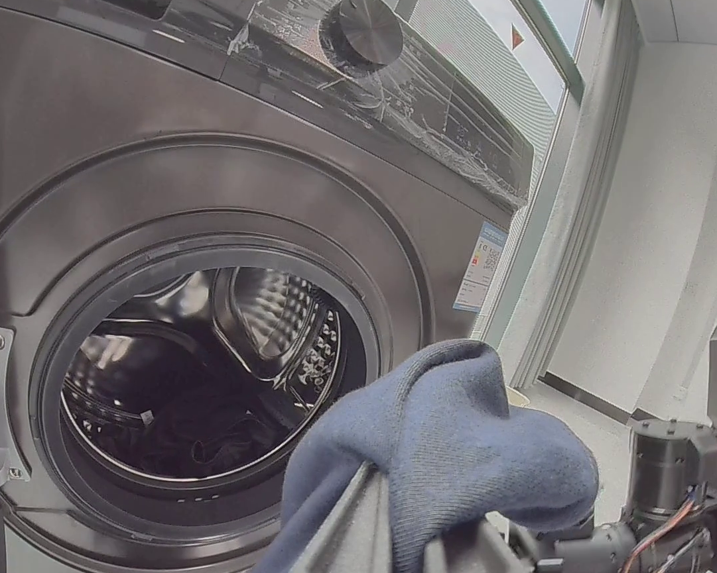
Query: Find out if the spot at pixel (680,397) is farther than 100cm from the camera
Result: yes
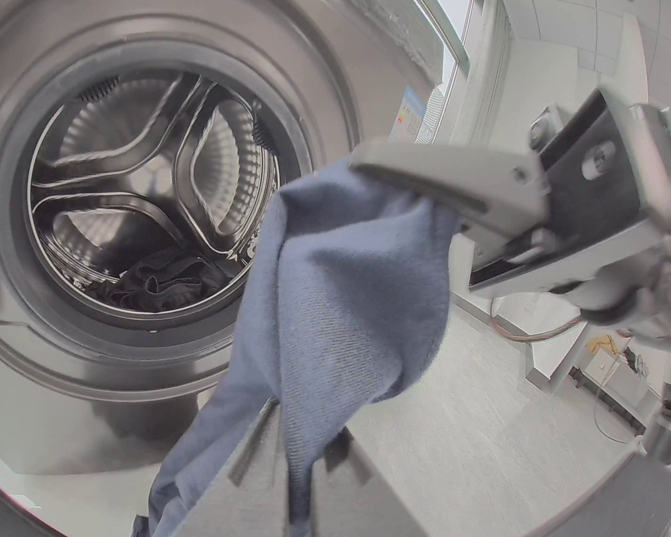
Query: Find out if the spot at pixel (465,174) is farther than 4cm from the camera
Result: yes
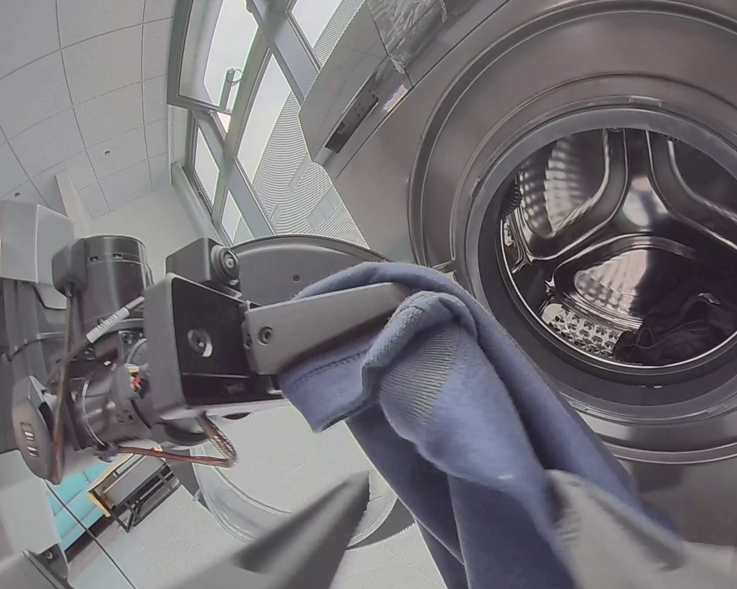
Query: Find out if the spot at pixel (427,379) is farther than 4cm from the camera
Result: yes
